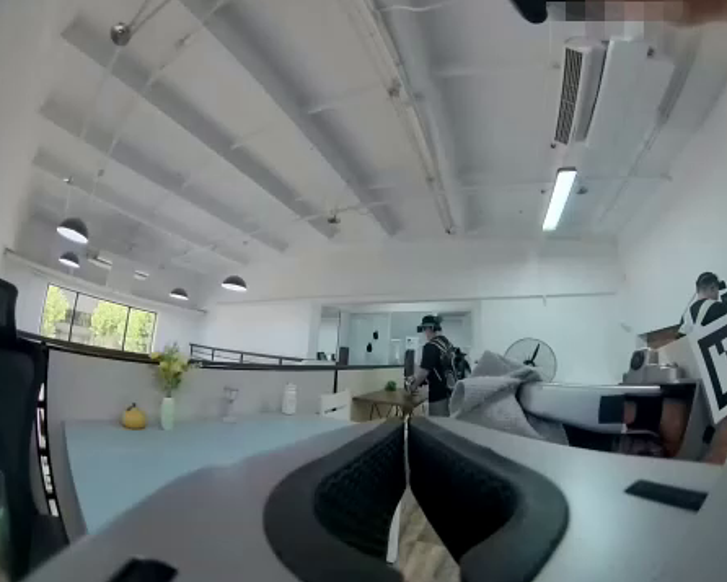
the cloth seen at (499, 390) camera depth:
15.3 centimeters.
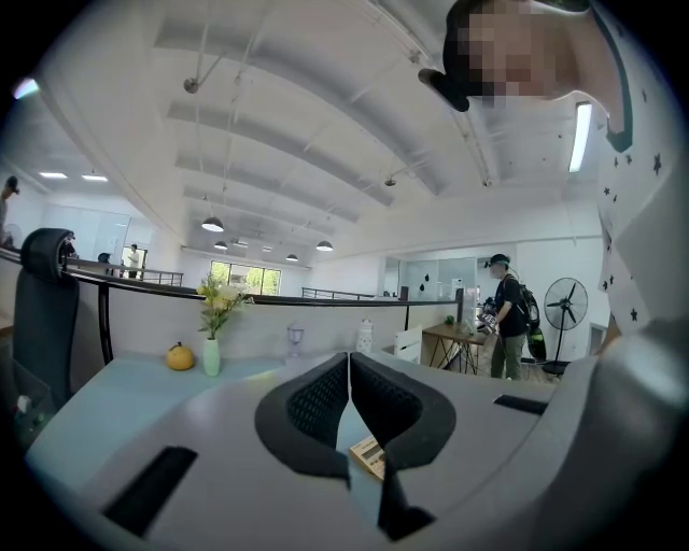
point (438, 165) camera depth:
263.0 centimeters.
